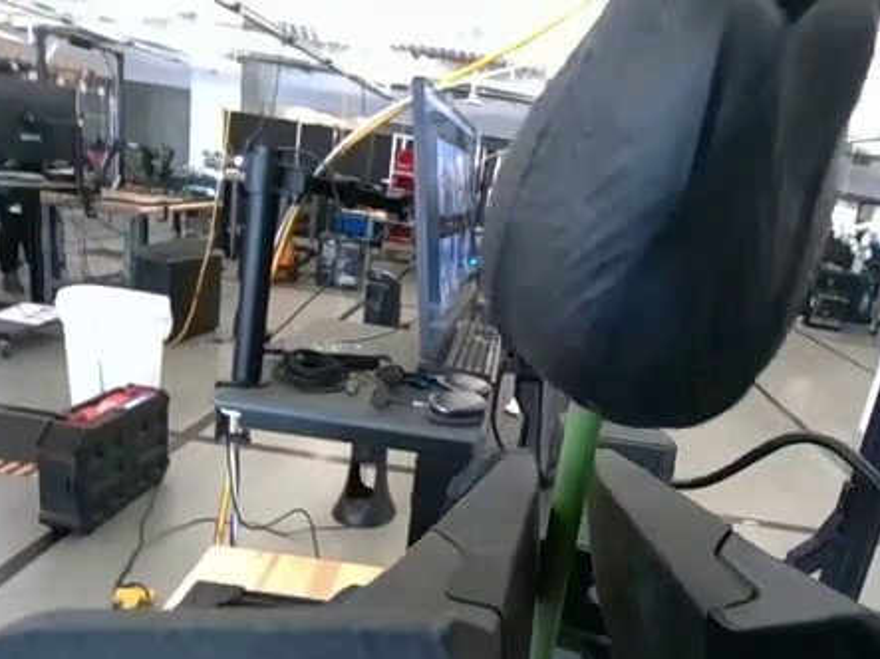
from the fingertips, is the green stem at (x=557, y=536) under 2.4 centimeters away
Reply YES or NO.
YES

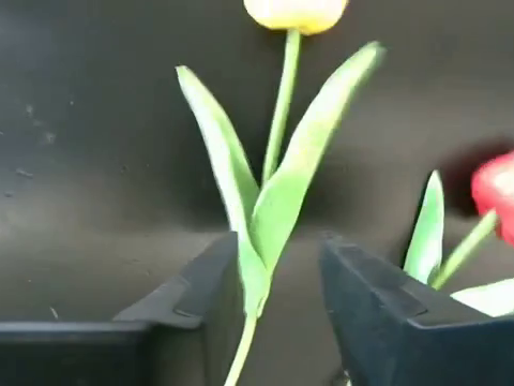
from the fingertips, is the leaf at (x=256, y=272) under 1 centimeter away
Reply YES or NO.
NO

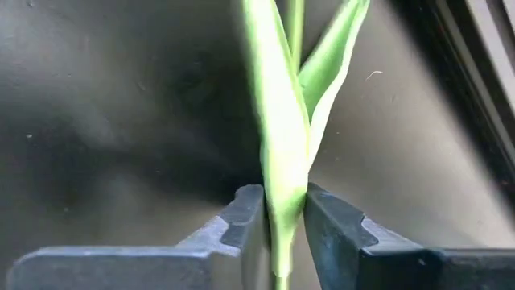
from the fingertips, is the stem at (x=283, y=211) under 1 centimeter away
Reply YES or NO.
NO

